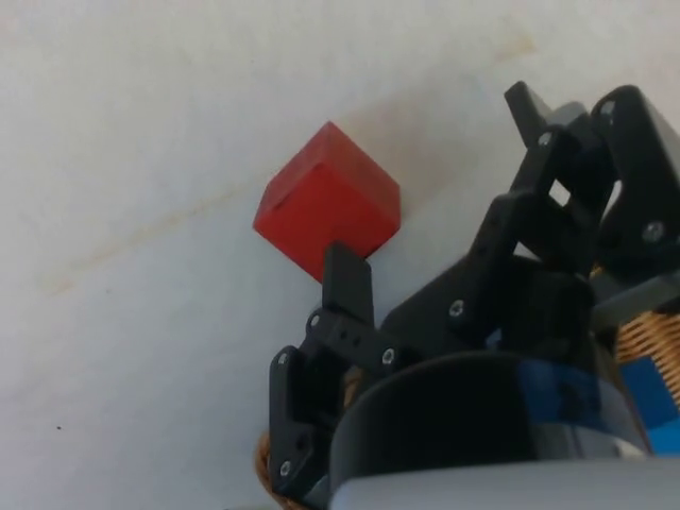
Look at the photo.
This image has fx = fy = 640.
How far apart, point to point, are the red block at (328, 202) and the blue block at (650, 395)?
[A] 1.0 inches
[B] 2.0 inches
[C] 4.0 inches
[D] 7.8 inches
[D]
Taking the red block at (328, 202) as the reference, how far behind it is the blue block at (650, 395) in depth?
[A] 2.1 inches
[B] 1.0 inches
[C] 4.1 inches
[A]
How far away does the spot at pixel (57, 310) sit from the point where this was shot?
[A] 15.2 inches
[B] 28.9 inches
[A]
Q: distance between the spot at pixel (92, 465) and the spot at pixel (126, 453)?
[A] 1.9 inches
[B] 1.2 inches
[B]
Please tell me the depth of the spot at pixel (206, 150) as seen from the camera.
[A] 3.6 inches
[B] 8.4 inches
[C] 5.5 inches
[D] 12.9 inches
[D]
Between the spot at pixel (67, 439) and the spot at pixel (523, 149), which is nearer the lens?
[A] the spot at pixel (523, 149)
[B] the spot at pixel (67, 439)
[A]
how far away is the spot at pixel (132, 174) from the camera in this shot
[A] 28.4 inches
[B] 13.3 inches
[B]
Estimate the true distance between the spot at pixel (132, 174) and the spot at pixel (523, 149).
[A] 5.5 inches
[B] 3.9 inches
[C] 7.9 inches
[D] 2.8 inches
[C]
